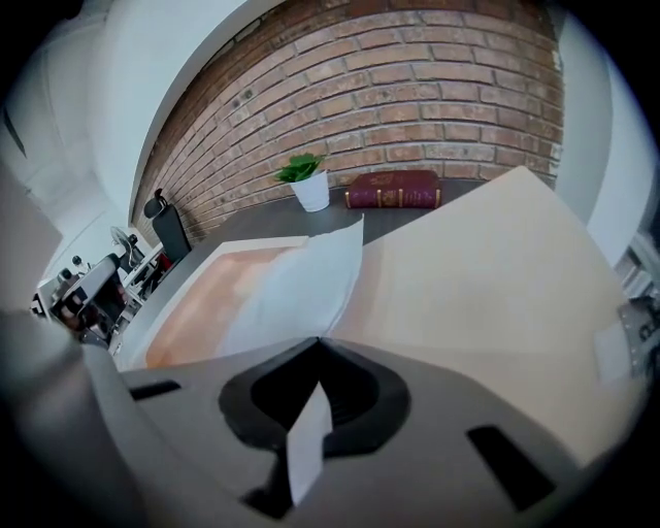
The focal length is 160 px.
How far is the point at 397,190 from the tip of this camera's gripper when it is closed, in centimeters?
33.4

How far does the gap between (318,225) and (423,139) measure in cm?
40.8

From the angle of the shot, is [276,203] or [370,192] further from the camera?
[276,203]

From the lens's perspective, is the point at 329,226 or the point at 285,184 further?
the point at 285,184

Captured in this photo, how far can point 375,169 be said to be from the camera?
45.4 centimetres

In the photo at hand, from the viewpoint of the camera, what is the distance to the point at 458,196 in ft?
0.960

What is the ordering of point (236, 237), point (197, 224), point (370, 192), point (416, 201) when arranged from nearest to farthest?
1. point (416, 201)
2. point (370, 192)
3. point (236, 237)
4. point (197, 224)

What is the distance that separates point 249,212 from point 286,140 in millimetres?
357

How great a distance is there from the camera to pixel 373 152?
417 mm

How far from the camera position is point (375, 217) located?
32.6 cm

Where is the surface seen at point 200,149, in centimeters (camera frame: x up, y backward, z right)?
(58.5, -56.6, -62.6)

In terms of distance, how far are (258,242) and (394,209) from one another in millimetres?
299

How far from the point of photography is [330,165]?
49.5 centimetres

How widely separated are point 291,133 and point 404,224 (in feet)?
1.615

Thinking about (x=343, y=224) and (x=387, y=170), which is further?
(x=387, y=170)

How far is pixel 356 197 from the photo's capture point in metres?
0.355

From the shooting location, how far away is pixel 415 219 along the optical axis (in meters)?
0.282

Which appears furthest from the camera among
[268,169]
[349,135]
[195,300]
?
[268,169]

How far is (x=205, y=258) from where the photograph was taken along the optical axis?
46.3cm

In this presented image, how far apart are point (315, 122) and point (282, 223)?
1.154 ft

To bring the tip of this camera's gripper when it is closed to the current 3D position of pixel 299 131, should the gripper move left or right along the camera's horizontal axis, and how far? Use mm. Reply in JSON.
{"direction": "left", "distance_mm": 71}

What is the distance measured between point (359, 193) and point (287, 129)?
377 millimetres

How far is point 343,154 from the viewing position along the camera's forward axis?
0.452m

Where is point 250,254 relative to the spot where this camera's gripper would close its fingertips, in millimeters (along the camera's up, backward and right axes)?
(69, -171, -129)

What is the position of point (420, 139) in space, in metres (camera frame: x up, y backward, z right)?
(0.361, -0.341, 0.287)

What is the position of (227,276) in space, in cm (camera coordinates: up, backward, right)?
(-2.9, -28.7, -19.3)
